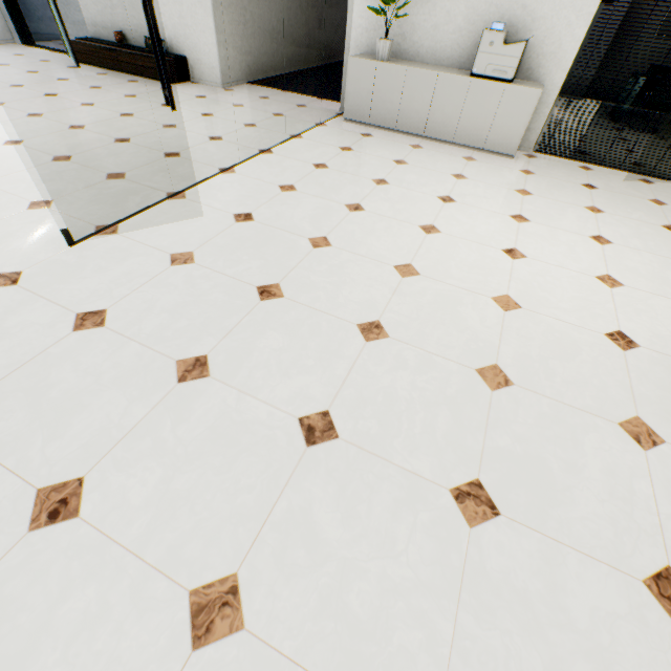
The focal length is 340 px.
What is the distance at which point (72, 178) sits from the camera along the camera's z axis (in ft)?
10.5

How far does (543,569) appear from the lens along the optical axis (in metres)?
1.28

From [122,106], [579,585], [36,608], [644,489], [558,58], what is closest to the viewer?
[36,608]

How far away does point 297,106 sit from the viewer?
18.8 ft

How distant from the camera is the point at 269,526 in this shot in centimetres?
130

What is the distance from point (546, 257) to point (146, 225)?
3.38 m

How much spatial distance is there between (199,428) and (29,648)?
2.65 ft

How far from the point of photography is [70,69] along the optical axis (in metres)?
6.21

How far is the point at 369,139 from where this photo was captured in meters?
4.77

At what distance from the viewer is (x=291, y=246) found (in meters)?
2.69

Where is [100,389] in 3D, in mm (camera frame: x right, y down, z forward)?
(-1165, 267, 1660)

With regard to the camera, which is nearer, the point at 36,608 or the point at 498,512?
the point at 36,608

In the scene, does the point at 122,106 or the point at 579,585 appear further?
the point at 122,106

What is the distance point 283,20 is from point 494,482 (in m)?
9.19

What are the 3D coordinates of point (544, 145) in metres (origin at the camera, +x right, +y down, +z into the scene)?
(3.31, -3.01, 5.31)

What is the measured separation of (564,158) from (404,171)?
8.98 feet

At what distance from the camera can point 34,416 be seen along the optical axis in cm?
154

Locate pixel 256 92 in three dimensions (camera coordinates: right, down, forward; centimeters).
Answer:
(-145, -445, 615)

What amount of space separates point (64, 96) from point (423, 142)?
5.37 m

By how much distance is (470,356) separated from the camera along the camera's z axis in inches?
79.4

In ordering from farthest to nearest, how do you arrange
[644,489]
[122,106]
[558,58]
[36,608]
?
[122,106] > [558,58] > [644,489] > [36,608]

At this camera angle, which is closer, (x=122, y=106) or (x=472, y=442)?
(x=472, y=442)

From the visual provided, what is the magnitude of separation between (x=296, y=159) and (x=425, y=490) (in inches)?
152
